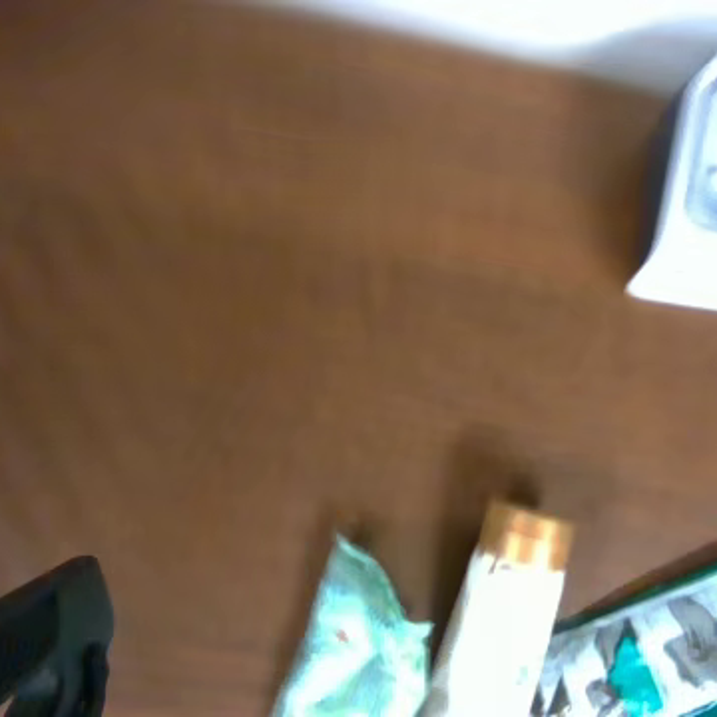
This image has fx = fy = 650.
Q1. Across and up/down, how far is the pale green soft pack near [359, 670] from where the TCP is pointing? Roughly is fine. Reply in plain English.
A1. Slide 4 cm left and 22 cm down.

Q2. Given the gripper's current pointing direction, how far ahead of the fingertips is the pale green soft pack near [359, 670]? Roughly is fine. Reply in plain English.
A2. 16 cm in the pointing direction.

